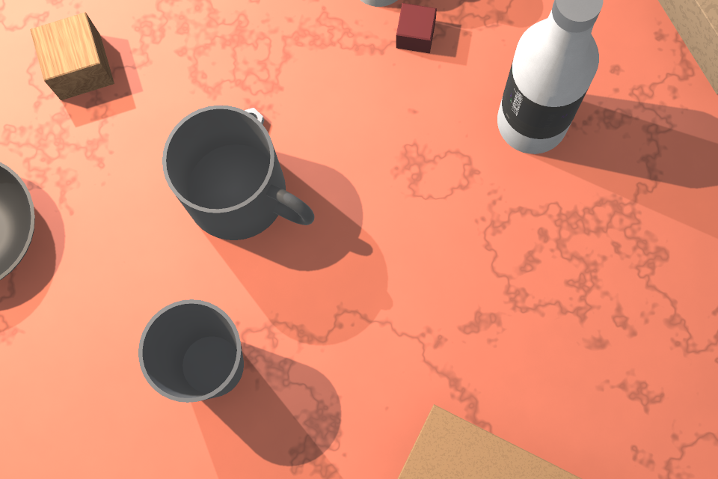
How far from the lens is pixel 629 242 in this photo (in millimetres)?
883

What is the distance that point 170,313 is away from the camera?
79.0cm

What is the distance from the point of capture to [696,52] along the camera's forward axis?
907 mm

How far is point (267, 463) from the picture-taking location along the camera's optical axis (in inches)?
33.52

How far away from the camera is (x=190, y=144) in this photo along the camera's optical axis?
2.831 feet

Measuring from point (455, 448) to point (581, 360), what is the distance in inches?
5.22

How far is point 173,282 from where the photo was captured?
34.90 inches

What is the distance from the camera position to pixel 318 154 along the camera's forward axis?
0.91 metres

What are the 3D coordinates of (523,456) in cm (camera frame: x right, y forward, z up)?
(12.4, 80.8, -16.3)

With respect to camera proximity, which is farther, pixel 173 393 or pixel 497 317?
pixel 497 317

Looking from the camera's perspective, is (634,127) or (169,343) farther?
(634,127)

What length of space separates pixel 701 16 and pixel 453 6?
207 millimetres

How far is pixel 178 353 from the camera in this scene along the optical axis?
85.3 centimetres

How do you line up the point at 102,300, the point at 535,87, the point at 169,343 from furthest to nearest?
the point at 102,300 > the point at 169,343 > the point at 535,87

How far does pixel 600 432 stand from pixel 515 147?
9.54 inches

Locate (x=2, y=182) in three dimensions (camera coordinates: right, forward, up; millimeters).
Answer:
(-297, 895, 48)

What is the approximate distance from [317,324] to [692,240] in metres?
0.32
